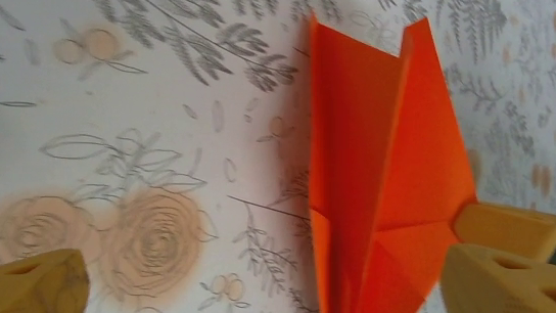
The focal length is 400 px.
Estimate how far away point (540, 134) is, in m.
0.465
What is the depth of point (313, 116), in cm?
20.8
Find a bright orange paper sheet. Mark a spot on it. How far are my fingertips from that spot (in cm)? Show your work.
Where the fingertips would meet: pixel (263, 266), depth ~ 9.3 cm
Bright orange paper sheet: pixel (392, 185), depth ~ 19.0 cm
Ahead = object depth - fingertip depth = 19.0 - 9.3 = 9.7 cm
Right of the fingertips ~ 6.3 cm
Down from the fingertips ~ -0.2 cm
Distance = sqrt(ahead**2 + right**2 + down**2) = sqrt(9.7**2 + 6.3**2 + (-0.2)**2) = 11.6 cm
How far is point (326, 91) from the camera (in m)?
0.201
